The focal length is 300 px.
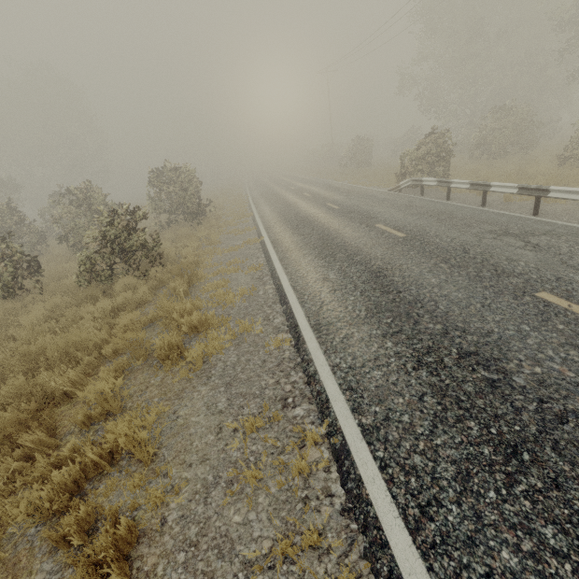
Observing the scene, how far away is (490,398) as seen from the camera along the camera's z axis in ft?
10.3

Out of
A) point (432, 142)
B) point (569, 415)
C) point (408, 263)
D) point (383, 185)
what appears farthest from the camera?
point (383, 185)

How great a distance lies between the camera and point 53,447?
4028 mm

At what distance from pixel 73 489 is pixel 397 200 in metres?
13.9

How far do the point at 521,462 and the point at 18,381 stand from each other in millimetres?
6597

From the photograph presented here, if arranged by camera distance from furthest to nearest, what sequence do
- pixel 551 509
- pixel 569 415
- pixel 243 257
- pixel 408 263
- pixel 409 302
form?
pixel 243 257, pixel 408 263, pixel 409 302, pixel 569 415, pixel 551 509

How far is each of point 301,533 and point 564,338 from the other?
380 cm

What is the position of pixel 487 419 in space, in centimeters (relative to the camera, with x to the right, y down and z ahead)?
(196, 129, 292)

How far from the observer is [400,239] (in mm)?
8171

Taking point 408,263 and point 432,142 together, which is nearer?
point 408,263

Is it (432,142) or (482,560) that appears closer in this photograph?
(482,560)

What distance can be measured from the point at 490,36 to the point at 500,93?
5.65m

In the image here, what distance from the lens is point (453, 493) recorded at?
7.96ft

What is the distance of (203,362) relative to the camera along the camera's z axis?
504 cm

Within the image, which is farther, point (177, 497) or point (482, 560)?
point (177, 497)

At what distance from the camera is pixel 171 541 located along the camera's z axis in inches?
105

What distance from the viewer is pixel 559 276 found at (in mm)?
5003

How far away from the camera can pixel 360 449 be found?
2959mm

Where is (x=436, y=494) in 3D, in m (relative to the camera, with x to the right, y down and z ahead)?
(1.22, 1.69, 2.45)

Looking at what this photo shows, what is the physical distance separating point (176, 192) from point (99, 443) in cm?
1565

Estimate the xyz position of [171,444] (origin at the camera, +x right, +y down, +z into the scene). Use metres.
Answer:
(-1.42, 1.88, 3.62)
